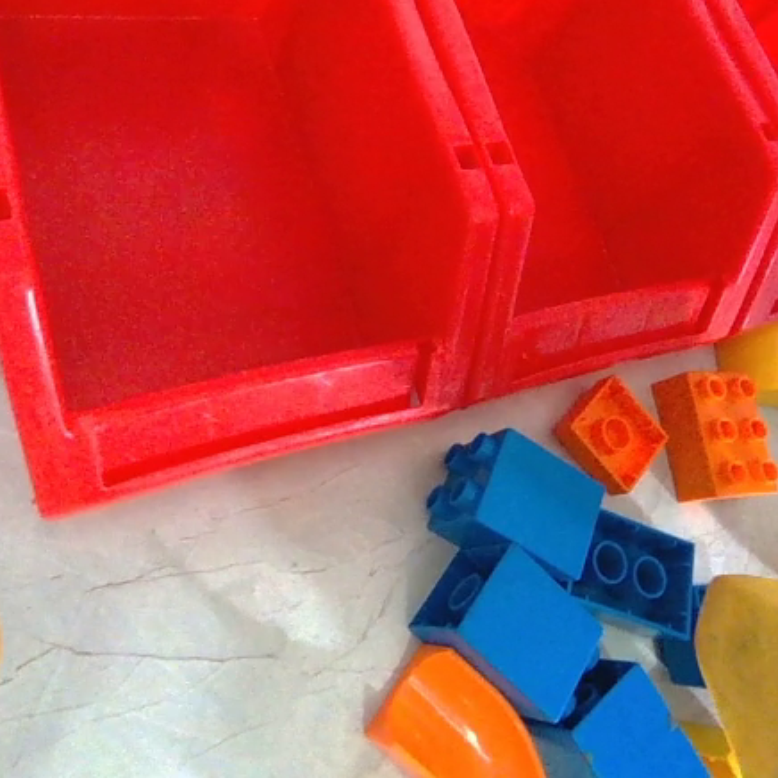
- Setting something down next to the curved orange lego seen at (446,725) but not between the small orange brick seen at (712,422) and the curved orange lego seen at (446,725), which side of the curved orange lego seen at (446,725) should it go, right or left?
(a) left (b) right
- (a)
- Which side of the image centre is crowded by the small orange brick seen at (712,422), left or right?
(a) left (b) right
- (b)
